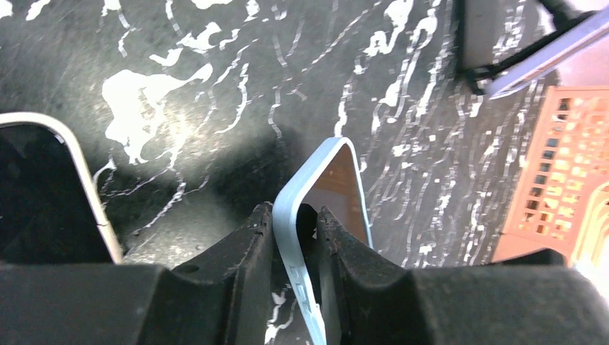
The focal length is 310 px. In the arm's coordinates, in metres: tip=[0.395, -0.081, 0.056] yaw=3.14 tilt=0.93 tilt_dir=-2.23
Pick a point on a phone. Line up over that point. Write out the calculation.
Phone: at (56, 228)
Where the gripper would land: (293, 212)
Offset right in the image ~ -0.090 m
Offset up in the image ~ 0.003 m
Image right, in the arm's axes = (cos(yaw), sin(yaw)) = (cos(3.14), sin(3.14)) = (-1.000, 0.002)
Image up, in the arm's axes = (-sin(yaw), cos(yaw)) = (-0.002, -1.000)
Move = offset right * image right + offset up * image up = -0.090 * (-1.000, 0.002) + 0.003 * (-0.002, -1.000) = (0.090, -0.003) m
New position = tip + move = (0.395, -0.081) + (0.090, -0.003) = (0.485, -0.084) m
Length of the move = sqrt(0.090**2 + (-0.003)**2) = 0.090 m
Lined up before the move (within 0.02 m)? 0.090 >= 0.02, so no
